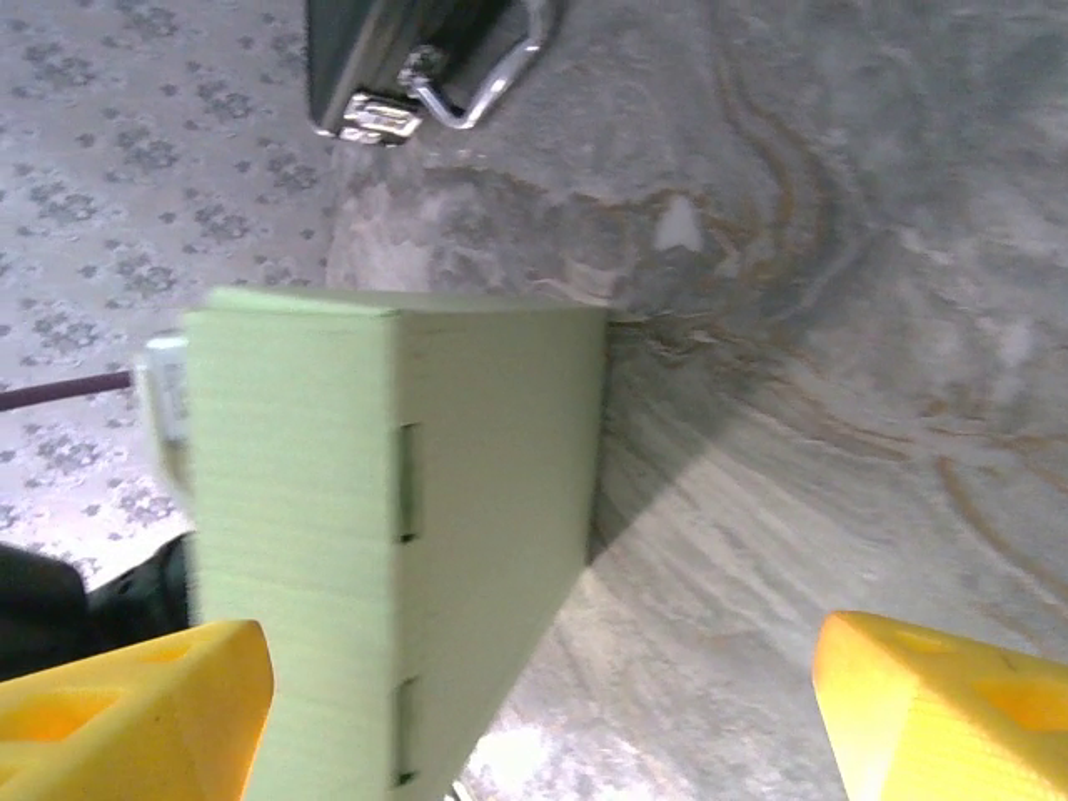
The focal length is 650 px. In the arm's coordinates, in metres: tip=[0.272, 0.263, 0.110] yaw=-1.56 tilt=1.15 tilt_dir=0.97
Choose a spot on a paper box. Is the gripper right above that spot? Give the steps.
Paper box: at (384, 501)
Going straight down, the gripper lands at: (929, 582)
Gap right in the picture ≈ -0.023 m
Gap up in the picture ≈ 0.021 m
Picture right, in the arm's axes = (cos(yaw), sin(yaw)) = (cos(-1.56), sin(-1.56)) = (0.011, -1.000)
Picture up, in the arm's axes = (-sin(yaw), cos(yaw)) = (1.000, 0.011)
Move = gap right × picture right + gap up × picture up = -0.023 × (0.011, -1.000) + 0.021 × (1.000, 0.011) = (0.021, 0.023) m
Goal = tip + move = (0.272, 0.263) + (0.021, 0.023) = (0.293, 0.286) m
Length of the move = √(0.021² + 0.023²) = 0.031 m
Lined up (within 0.02 m)? 0.031 ≥ 0.02, so no
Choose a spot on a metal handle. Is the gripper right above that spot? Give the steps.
Metal handle: at (496, 87)
Going straight down, the gripper lands at: (929, 582)
Gap right in the picture ≈ -0.173 m
Gap up in the picture ≈ 0.205 m
Picture right, in the arm's axes = (cos(yaw), sin(yaw)) = (cos(-1.56), sin(-1.56)) = (0.011, -1.000)
Picture up, in the arm's axes = (-sin(yaw), cos(yaw)) = (1.000, 0.011)
Move = gap right × picture right + gap up × picture up = -0.173 × (0.011, -1.000) + 0.205 × (1.000, 0.011) = (0.203, 0.175) m
Goal = tip + move = (0.272, 0.263) + (0.203, 0.175) = (0.475, 0.438) m
Length of the move = √(0.203² + 0.175²) = 0.268 m
Lined up (within 0.02 m)? 0.268 ≥ 0.02, so no
